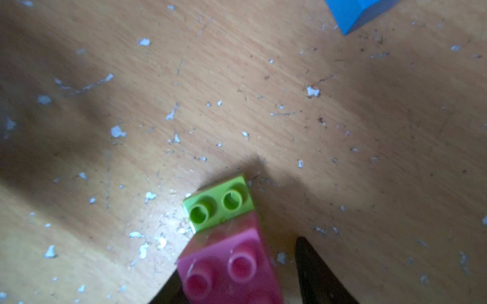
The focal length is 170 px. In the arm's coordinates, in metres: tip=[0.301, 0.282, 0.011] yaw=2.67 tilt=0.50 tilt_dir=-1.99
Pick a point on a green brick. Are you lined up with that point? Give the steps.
Green brick: pixel (219, 203)
Spot straight below the gripper: (246, 247)
Offset right in the image ≈ -0.013 m
Offset up in the image ≈ 0.026 m
Image right, in the arm's axes = (cos(yaw), sin(yaw)) = (cos(2.67), sin(2.67)) = (-0.891, 0.454)
Image up, in the arm's axes = (-sin(yaw), cos(yaw)) = (-0.454, -0.891)
Move = offset right × image right + offset up × image up = -0.013 × (-0.891, 0.454) + 0.026 × (-0.454, -0.891) = (0.000, -0.029) m
Target = tip + move = (0.301, 0.282) + (0.000, -0.029) = (0.301, 0.253) m
Distance to move = √(0.000² + (-0.029)²) = 0.029 m
Lined up (within 0.02 m)? 0.029 ≥ 0.02, so no
